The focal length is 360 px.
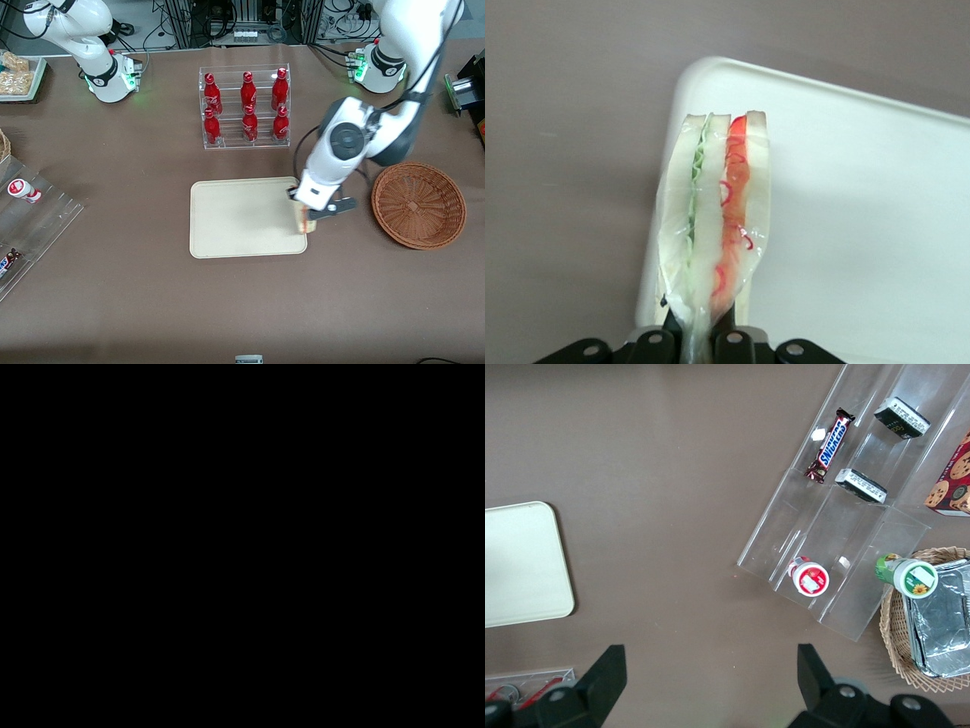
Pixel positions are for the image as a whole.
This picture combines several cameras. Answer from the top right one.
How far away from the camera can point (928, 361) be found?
36.6cm

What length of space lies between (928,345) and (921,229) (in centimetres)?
12.8

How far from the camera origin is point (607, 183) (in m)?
0.32

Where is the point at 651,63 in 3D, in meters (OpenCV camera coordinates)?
(-0.062, -0.097, 0.301)

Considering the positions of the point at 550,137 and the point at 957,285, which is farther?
the point at 957,285

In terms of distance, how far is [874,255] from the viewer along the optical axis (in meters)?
0.34

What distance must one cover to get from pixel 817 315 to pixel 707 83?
0.790 ft

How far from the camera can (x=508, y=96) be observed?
0.978 feet

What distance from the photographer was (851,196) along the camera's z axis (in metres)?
0.33

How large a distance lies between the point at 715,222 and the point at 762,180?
0.04 metres

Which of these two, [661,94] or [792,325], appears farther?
[792,325]

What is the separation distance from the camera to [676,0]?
29.3 cm

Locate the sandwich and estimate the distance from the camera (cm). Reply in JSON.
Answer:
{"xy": [716, 219], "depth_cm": 16.7}

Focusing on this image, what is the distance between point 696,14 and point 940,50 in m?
0.21

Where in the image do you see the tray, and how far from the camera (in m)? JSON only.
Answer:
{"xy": [879, 245], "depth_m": 0.338}

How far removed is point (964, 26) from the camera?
1.017ft

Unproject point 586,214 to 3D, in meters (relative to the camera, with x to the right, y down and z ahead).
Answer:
(-0.124, 0.029, 0.319)

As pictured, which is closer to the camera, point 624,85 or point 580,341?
point 580,341

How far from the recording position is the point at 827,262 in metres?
0.34
